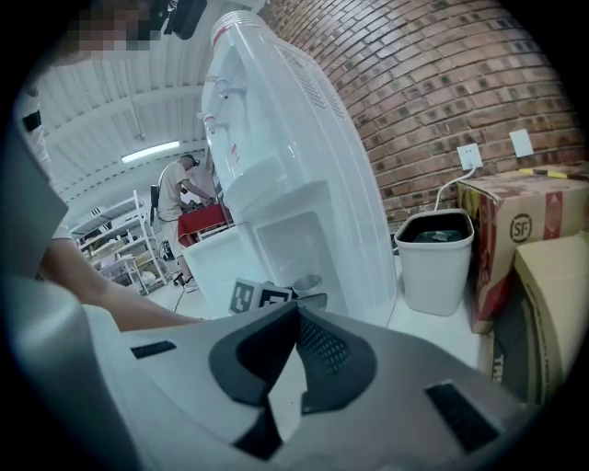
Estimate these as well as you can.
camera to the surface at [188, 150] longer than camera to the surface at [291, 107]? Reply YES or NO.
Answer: YES.
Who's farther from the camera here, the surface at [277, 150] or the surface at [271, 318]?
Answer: The surface at [277, 150].
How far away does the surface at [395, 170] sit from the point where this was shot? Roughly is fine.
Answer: About 48 centimeters.
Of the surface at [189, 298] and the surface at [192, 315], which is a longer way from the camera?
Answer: The surface at [189, 298].
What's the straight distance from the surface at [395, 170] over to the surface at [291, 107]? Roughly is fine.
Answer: About 55 centimeters.
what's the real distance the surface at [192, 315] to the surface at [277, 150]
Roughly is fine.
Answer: About 108 centimeters.
